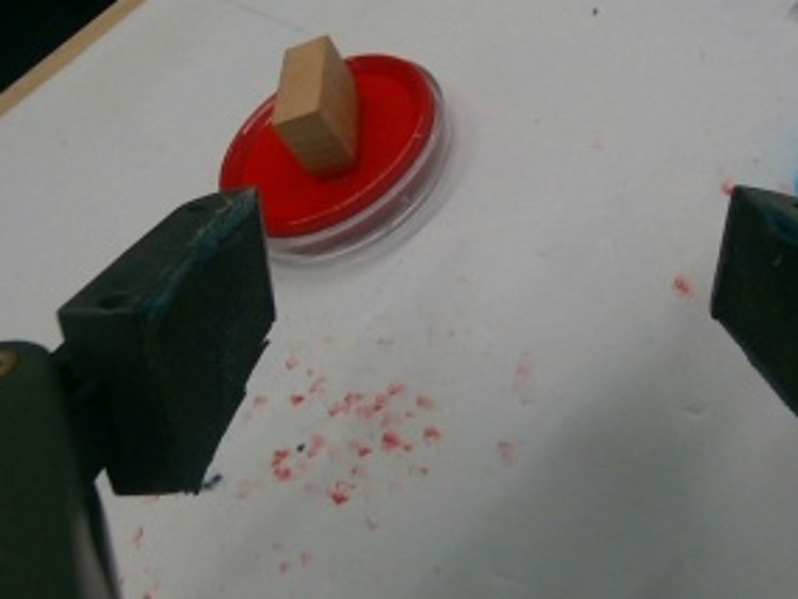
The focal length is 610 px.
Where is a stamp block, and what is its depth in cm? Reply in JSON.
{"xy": [317, 104], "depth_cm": 16.3}
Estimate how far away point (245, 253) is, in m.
0.097
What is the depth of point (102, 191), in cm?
25.5
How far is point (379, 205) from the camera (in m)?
0.173
